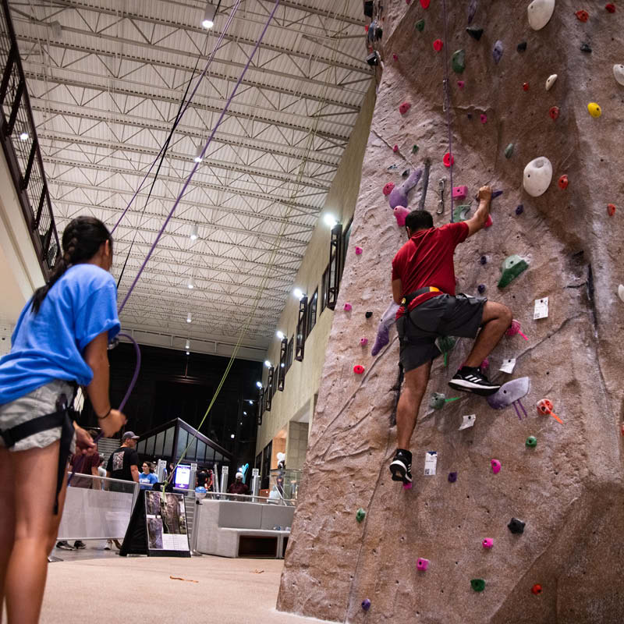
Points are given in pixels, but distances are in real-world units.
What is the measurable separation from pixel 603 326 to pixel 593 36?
154 centimetres

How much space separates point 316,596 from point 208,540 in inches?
235

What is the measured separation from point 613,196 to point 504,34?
3.88ft

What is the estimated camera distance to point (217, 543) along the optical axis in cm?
848

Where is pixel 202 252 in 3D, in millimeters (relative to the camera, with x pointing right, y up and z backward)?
(-3238, 1763, -18656)

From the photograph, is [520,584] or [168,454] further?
[168,454]

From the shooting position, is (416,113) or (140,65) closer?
(416,113)

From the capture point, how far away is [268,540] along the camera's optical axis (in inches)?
348

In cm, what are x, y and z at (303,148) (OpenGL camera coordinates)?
(-18, 355, -1370)

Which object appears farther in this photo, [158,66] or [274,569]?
[158,66]

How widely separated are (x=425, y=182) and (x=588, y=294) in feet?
4.39

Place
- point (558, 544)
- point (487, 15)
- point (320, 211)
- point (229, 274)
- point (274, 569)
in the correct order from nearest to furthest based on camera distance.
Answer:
point (558, 544)
point (487, 15)
point (274, 569)
point (320, 211)
point (229, 274)

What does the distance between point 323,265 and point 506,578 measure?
12136 mm

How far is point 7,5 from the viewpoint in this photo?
696cm

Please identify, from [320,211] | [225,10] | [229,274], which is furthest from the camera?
[229,274]

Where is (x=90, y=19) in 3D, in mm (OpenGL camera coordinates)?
(-3716, 4908, -10609)

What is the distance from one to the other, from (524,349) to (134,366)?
23.9 meters

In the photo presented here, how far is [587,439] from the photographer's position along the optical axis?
2549 mm

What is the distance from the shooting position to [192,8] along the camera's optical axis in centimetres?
1016

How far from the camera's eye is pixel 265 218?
53.3ft

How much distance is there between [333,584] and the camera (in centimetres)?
311

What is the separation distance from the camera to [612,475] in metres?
2.47

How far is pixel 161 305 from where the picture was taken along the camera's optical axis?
23250 mm
